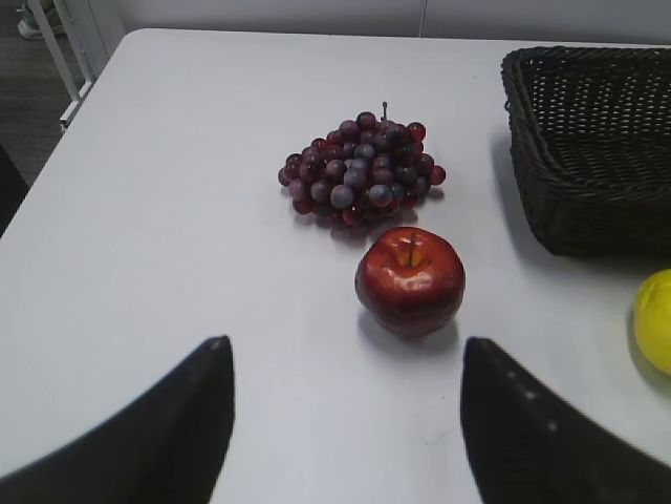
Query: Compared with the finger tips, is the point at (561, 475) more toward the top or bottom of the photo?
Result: bottom
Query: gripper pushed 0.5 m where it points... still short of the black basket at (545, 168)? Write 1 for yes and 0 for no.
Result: 0
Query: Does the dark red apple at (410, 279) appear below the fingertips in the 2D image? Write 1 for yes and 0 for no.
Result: 0
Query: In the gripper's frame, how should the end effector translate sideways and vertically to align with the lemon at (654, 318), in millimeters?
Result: 201 mm right; 94 mm down
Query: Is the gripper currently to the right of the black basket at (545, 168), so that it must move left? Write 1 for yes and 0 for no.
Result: 0
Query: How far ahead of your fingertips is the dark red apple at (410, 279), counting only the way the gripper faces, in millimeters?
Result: 186 mm
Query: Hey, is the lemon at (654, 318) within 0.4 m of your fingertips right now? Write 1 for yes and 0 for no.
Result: 1
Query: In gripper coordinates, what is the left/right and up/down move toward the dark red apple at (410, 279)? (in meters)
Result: 0.042 m right; 0.063 m down
